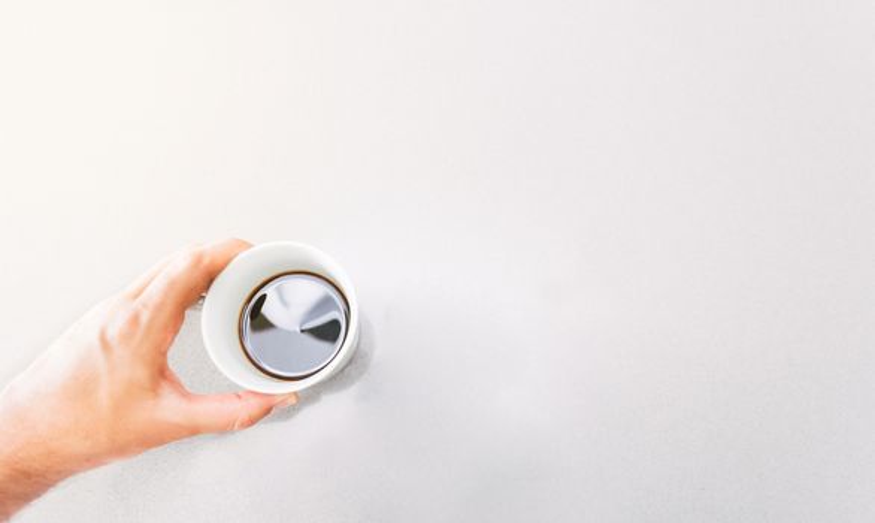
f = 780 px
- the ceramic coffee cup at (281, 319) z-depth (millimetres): 421
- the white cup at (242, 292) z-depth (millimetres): 402
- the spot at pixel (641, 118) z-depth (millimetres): 497
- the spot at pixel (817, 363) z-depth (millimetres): 460
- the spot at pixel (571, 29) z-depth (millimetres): 511
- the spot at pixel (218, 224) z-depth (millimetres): 490
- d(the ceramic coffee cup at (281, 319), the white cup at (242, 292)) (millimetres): 29
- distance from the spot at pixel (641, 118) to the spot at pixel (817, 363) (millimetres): 183
